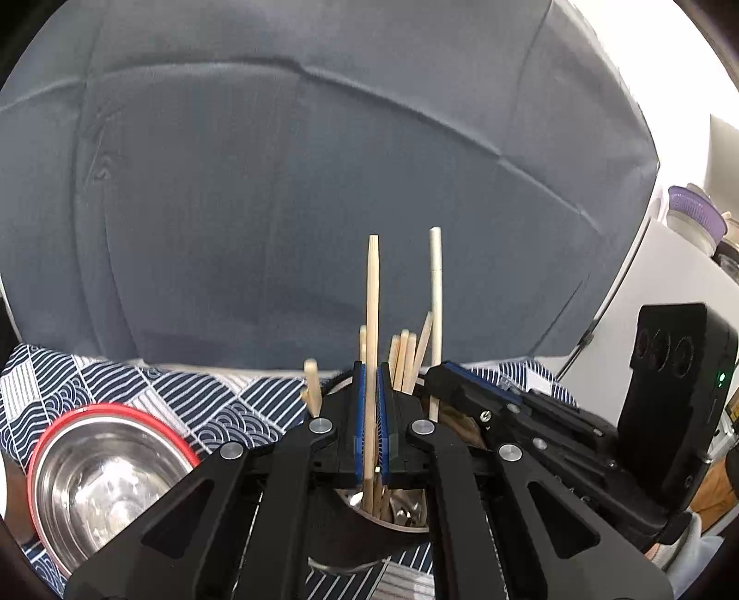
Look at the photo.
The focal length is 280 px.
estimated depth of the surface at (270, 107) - 16.6 cm
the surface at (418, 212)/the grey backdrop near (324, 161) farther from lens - the surface at (418, 212)
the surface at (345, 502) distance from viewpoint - 9.1 cm
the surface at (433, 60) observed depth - 17.5 cm
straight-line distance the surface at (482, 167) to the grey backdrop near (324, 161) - 16.0 cm
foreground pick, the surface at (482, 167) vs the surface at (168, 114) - the surface at (168, 114)
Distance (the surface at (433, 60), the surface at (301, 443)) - 27.7 cm
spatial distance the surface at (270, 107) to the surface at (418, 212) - 16.4 cm
